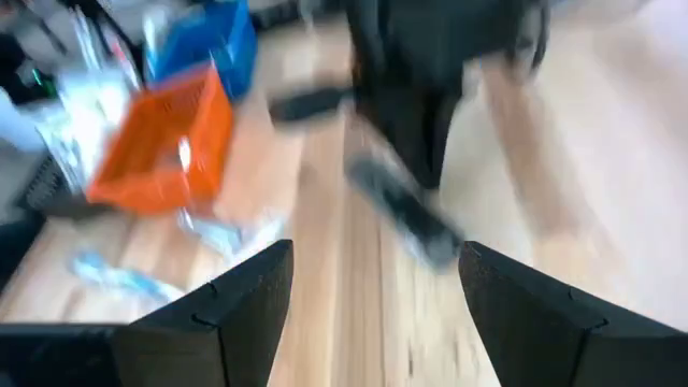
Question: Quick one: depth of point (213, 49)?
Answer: 50.3 centimetres

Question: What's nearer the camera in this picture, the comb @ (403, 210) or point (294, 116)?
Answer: Point (294, 116)

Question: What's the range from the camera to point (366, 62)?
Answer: 20.5 centimetres

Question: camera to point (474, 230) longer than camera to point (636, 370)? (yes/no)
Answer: Yes

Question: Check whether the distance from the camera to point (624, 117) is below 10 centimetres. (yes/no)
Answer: No

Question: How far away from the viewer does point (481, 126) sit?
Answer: 29.6 centimetres

